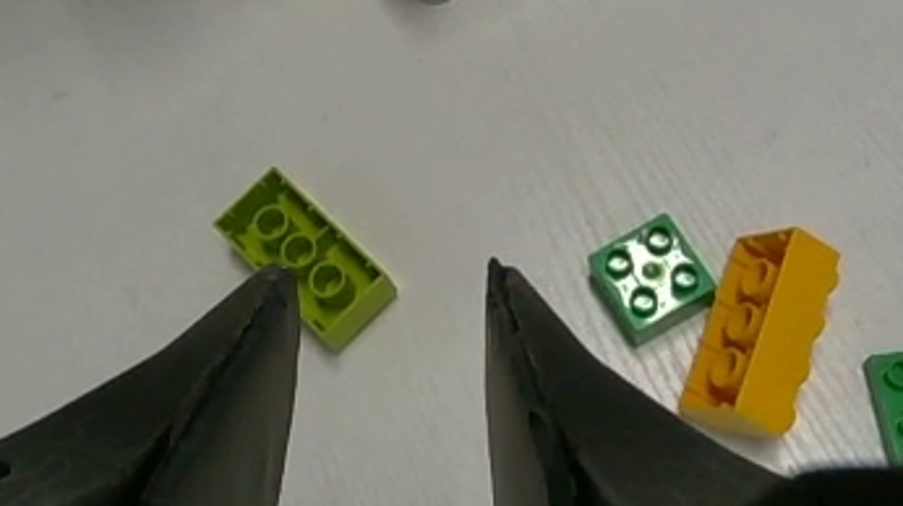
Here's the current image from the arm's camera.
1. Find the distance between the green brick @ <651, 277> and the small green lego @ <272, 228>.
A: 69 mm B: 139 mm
B
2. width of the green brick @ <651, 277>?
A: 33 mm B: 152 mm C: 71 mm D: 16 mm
A
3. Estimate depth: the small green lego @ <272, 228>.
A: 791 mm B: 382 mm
B
